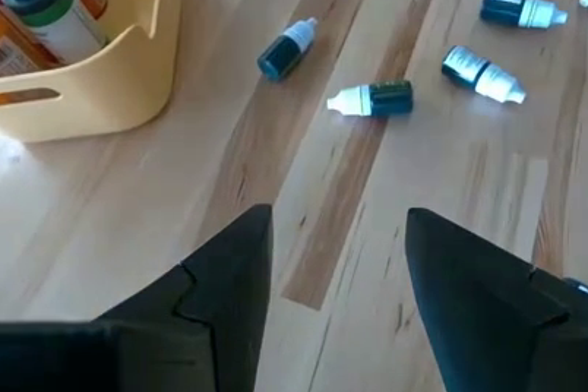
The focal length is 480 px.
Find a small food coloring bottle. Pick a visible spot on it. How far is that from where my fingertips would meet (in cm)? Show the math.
Where the fingertips would meet: pixel (348, 233), depth: about 11.0 cm
Small food coloring bottle: pixel (474, 73), depth: about 27.0 cm
Forward = object depth - fingertip depth = 27.0 - 11.0 = 16.0 cm
Right of the fingertips: about 8.7 cm
Down from the fingertips: about -6.3 cm
Total distance = sqrt(forward^2 + right^2 + down^2) = sqrt(16.0^2 + 8.7^2 + (-6.3)^2) = 19.3 cm
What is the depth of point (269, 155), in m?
0.28
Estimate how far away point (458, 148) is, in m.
0.27
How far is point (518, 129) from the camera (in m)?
0.27
